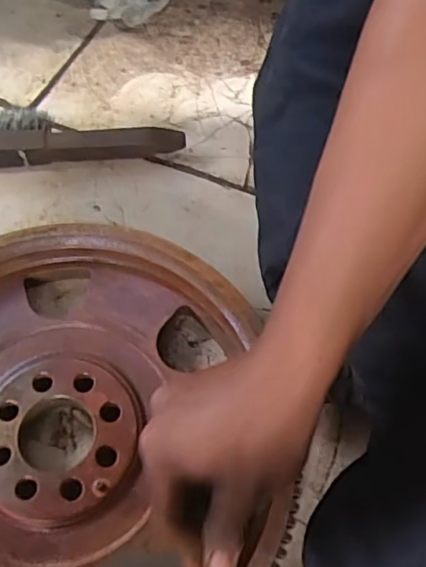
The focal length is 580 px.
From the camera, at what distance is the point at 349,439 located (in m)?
0.417

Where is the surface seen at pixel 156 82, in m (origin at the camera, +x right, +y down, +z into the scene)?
(-0.059, -0.209, 0.595)

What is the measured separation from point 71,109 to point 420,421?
1.408 feet

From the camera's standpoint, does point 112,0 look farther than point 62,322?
Yes

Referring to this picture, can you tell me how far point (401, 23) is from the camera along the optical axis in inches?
9.73

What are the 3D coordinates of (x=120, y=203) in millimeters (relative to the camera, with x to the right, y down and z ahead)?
(-82, -71, 511)

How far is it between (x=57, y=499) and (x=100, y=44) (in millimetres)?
468

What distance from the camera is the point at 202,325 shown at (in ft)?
1.508

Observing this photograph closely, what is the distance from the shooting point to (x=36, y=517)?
0.367 metres

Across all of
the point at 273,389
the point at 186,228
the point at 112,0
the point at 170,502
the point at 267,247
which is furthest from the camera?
the point at 112,0

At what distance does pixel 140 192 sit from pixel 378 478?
30.7 centimetres

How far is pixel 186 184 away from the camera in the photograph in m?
0.531

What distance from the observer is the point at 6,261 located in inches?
17.29

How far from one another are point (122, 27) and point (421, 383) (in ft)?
1.604

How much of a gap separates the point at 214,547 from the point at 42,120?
377 mm

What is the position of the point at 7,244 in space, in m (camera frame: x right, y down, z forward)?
(-0.157, -0.030, 0.437)

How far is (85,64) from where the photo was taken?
0.603 meters

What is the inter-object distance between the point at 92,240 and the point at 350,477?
244 mm

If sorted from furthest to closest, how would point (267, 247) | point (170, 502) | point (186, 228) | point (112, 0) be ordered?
point (112, 0)
point (186, 228)
point (267, 247)
point (170, 502)

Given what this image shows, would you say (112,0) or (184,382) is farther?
(112,0)

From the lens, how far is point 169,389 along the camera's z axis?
13.15 inches

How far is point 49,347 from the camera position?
0.426 meters

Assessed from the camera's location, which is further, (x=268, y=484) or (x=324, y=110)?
(x=324, y=110)
